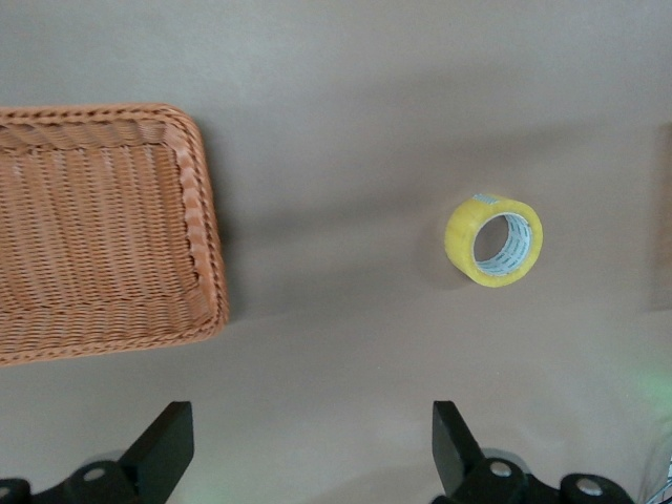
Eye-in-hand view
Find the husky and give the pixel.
Not in the image.

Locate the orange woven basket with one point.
201,221

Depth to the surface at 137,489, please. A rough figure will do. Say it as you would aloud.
Eleven centimetres.

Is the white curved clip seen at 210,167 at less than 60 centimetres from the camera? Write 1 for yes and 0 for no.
White curved clip not visible.

